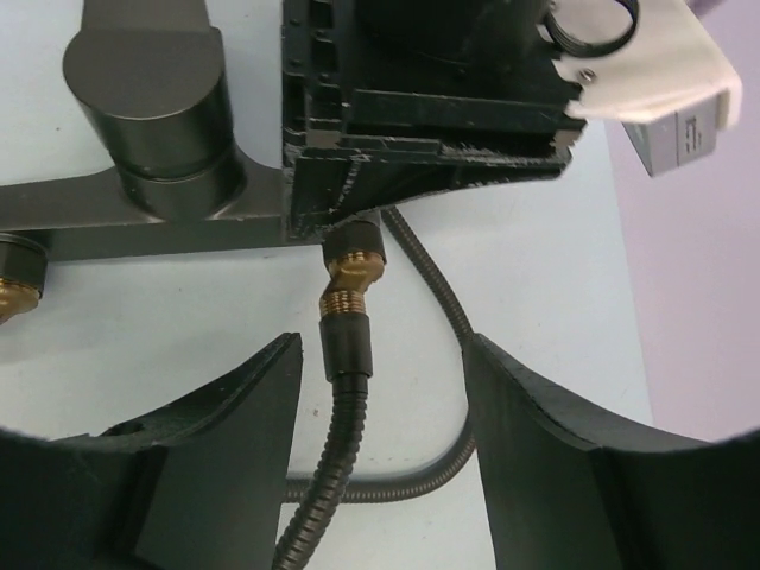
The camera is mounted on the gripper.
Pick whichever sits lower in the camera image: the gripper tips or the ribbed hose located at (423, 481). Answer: the ribbed hose located at (423, 481)
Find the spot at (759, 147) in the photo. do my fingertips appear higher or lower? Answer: lower
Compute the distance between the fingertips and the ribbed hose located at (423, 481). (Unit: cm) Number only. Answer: 23.0
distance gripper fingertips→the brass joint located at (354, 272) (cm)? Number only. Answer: 6.1
